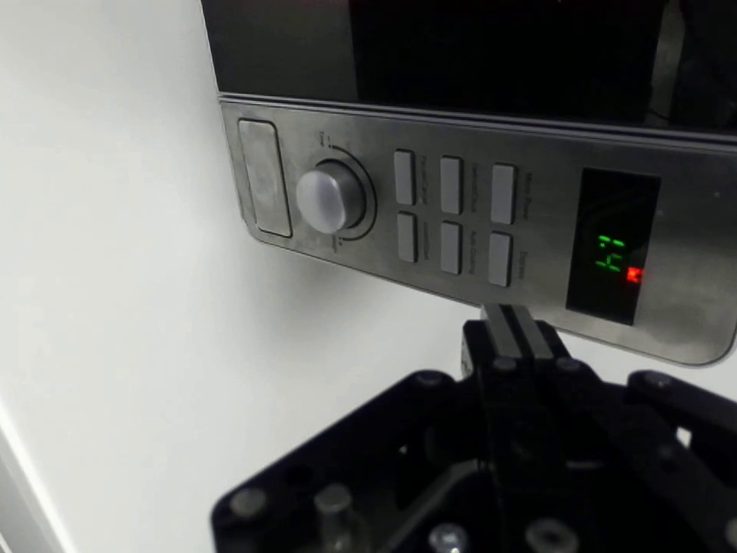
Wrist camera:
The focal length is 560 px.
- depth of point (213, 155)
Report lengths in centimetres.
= 29.0
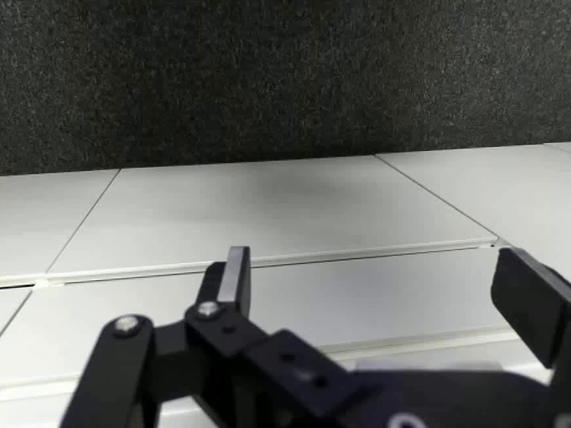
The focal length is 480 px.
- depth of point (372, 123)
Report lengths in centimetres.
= 105.8
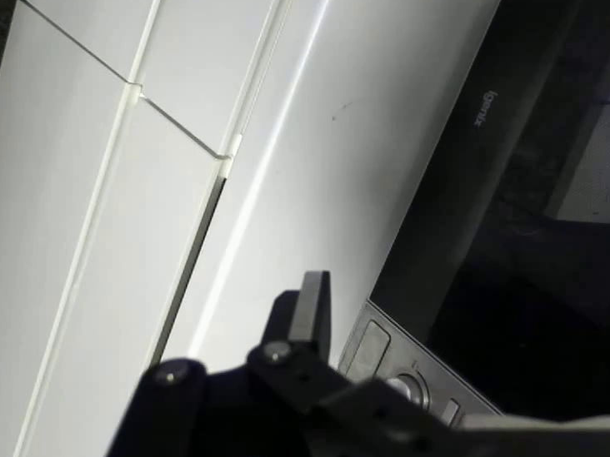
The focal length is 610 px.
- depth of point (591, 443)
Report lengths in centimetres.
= 9.3
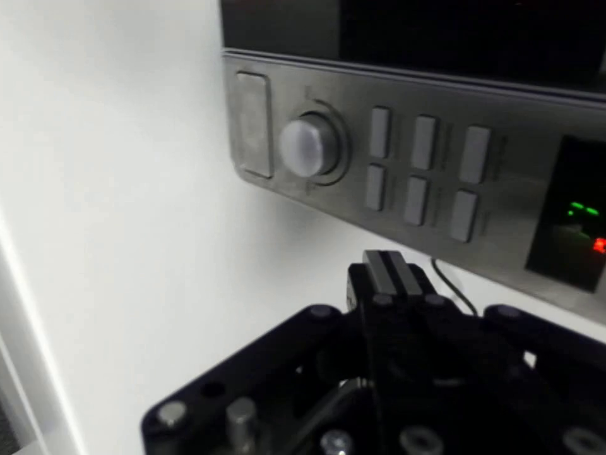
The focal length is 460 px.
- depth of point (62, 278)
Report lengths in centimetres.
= 24.0
